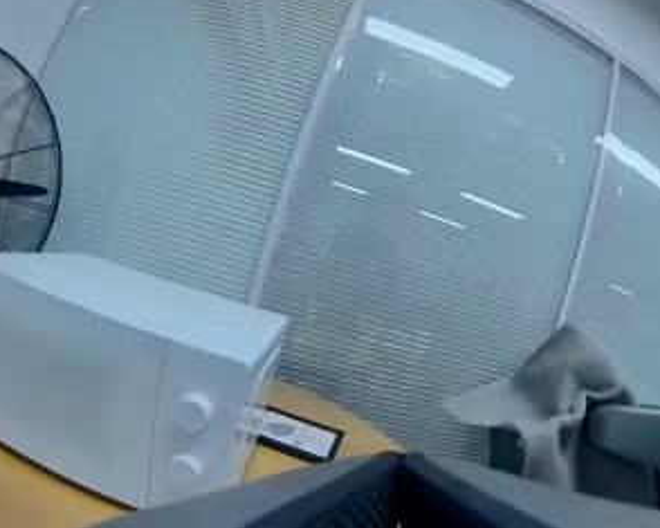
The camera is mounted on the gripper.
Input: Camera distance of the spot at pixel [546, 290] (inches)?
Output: About 42 in
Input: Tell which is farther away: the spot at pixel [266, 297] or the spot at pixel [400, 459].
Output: The spot at pixel [266, 297]
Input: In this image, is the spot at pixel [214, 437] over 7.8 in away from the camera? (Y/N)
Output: Y
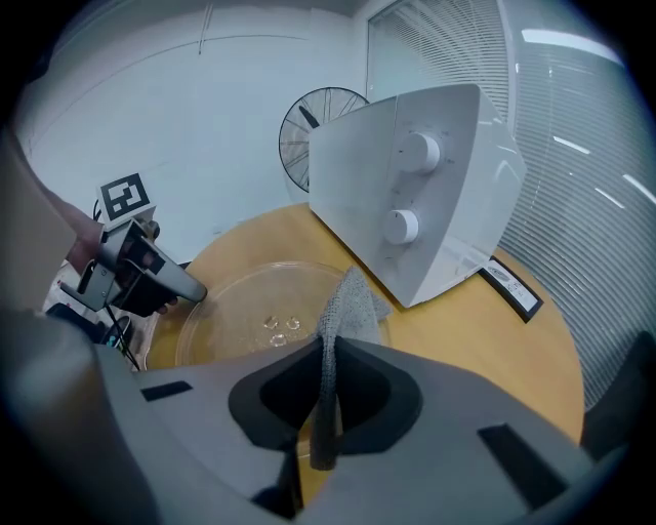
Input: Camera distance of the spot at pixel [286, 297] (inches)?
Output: About 8 in
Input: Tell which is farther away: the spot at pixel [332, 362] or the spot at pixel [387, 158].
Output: The spot at pixel [387, 158]
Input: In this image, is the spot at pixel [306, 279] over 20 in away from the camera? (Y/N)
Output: N
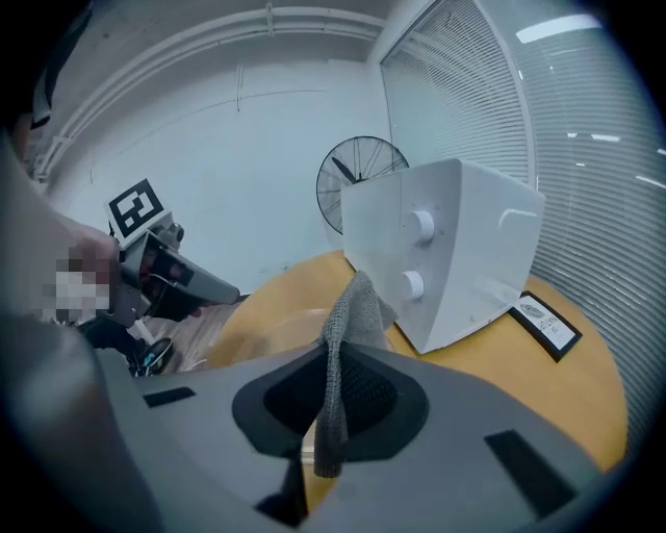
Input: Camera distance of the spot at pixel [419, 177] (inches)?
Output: About 6 in
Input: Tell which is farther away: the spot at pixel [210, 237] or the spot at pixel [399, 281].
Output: The spot at pixel [210, 237]
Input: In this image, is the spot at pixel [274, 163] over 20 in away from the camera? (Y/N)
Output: Y
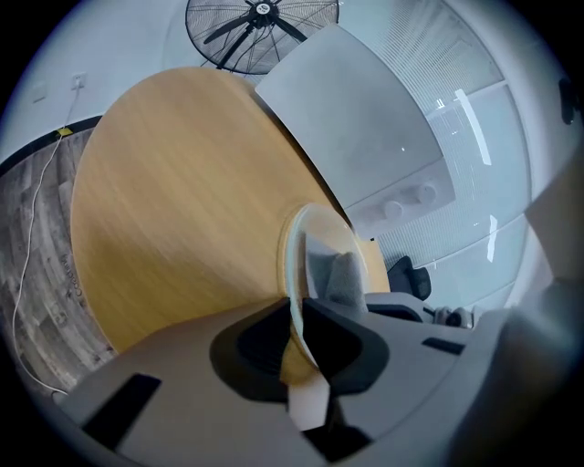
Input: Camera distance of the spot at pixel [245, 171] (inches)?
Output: About 5 in
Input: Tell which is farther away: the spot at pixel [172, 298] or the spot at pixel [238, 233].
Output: The spot at pixel [238, 233]
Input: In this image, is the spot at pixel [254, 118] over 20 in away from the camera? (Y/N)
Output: N
